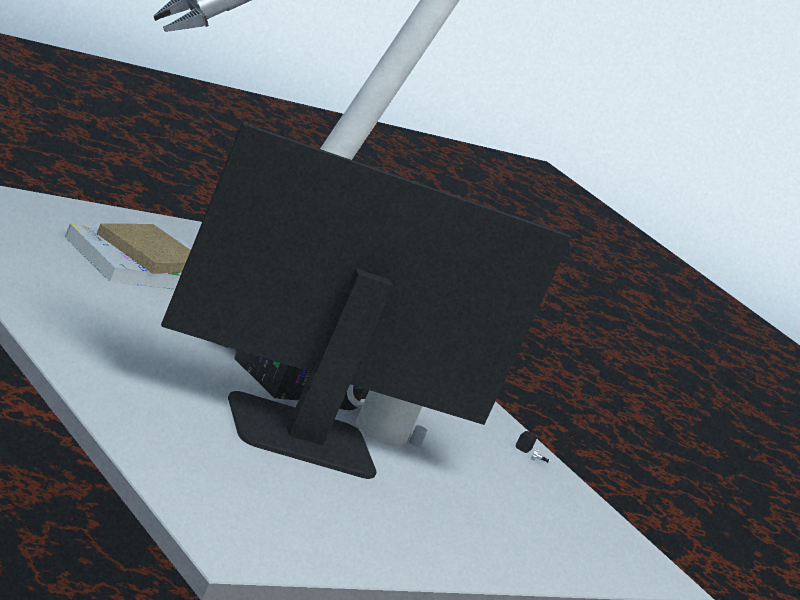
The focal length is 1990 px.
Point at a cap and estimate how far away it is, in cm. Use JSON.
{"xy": [418, 436], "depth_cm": 312.9}
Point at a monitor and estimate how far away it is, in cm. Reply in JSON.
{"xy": [357, 292], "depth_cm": 287.3}
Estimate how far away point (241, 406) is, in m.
2.970
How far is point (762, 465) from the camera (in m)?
6.711
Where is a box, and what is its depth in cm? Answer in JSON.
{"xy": [147, 246], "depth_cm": 334.0}
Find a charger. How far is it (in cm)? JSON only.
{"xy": [526, 441], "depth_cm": 329.9}
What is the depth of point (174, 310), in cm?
285.7
